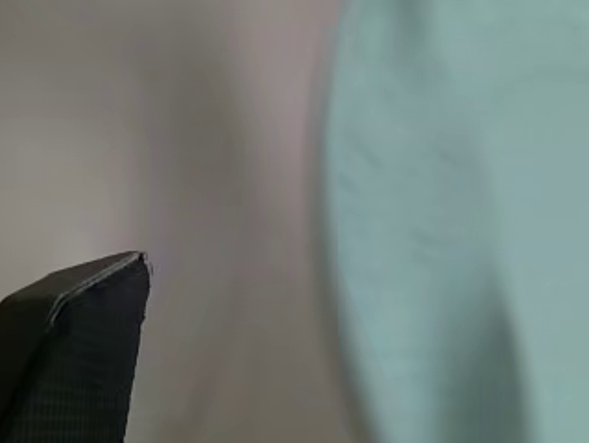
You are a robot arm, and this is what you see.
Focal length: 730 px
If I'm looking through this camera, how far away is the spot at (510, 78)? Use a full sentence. Seen from the camera, the spot at (510, 78) lies at a depth of 6.1 inches.
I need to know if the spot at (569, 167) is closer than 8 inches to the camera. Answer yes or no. Yes
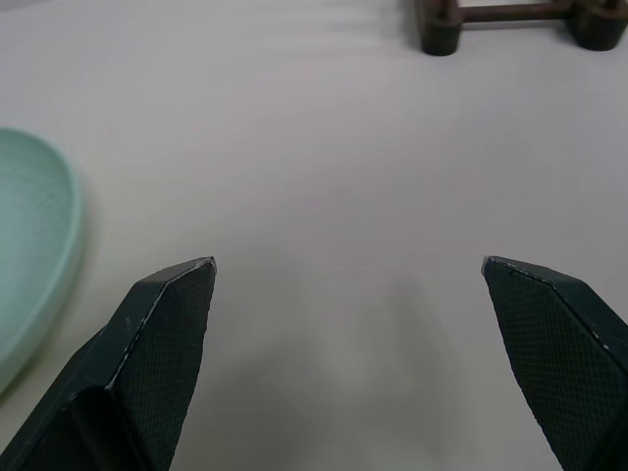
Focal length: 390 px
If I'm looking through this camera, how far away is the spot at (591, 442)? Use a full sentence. Seen from the camera, the spot at (591, 442) lies at a depth of 2.5 inches.
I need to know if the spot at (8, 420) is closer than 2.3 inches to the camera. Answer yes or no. No
